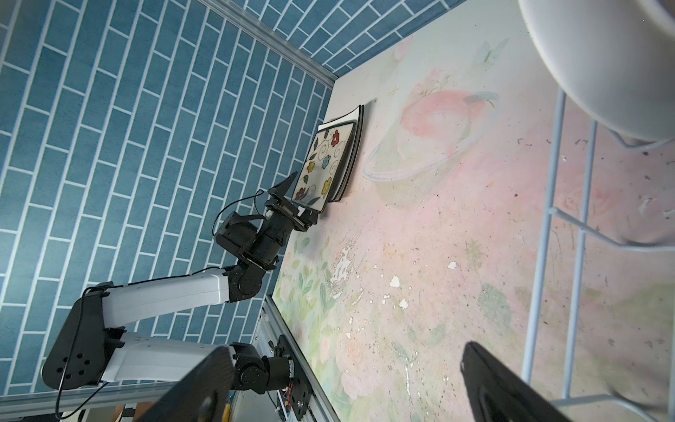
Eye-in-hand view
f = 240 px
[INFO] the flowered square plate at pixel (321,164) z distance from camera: 62.6 cm
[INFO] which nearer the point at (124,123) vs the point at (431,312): the point at (431,312)
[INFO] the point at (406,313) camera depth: 35.4 cm
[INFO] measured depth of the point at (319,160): 64.1 cm
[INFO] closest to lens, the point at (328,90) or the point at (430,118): the point at (430,118)
